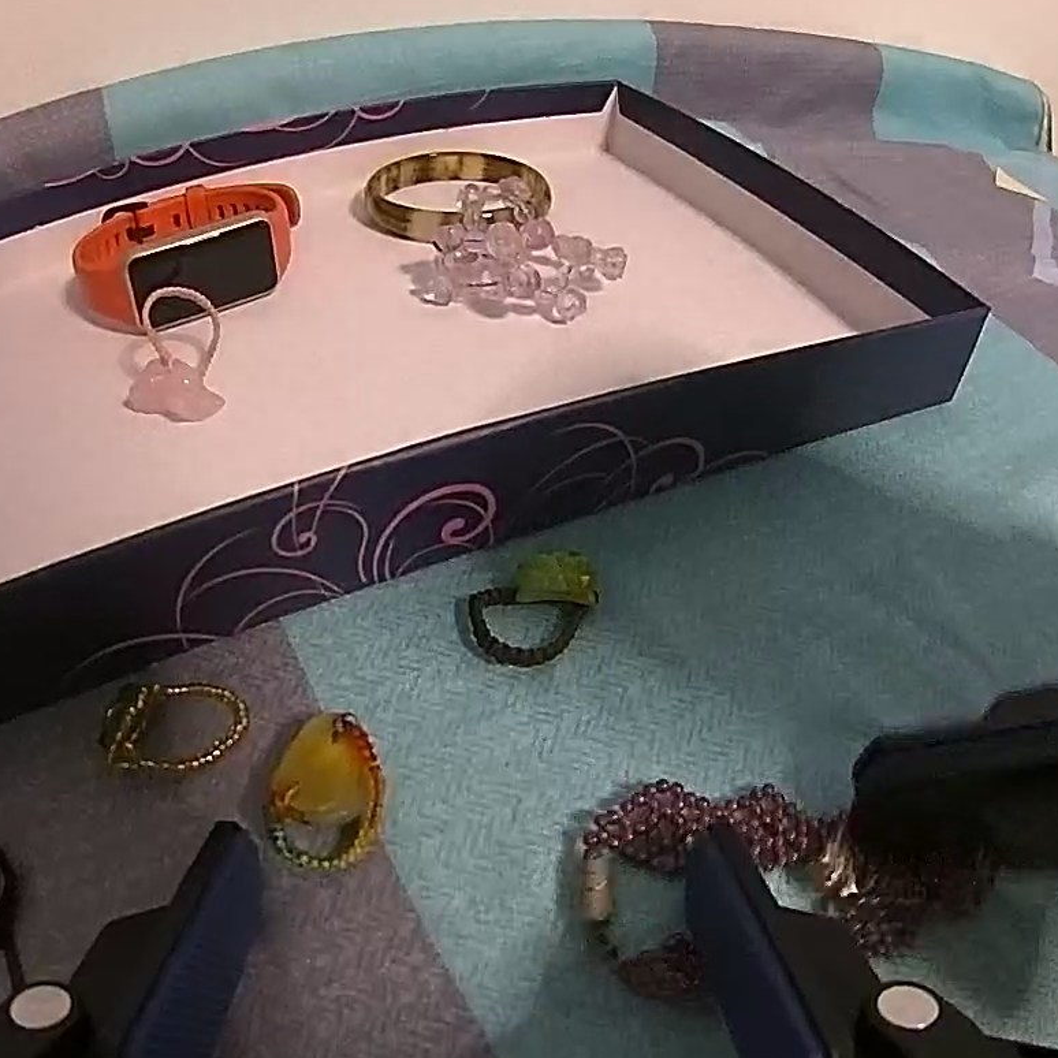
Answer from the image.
With respect to the image's vertical axis, is the dark blue tray seen at 327,558 displaced down or up from the yellow charm?
=> up
Which way, up or down in the image, would the dark blue tray seen at 327,558 have to slide to end up at the orange watch?
=> up
Is the width of the yellow charm under 0.03 m? (Y/N)
=> Y.
which direction in depth does the yellow charm travel to get to the orange watch: farther from the camera or closer to it?
=> farther
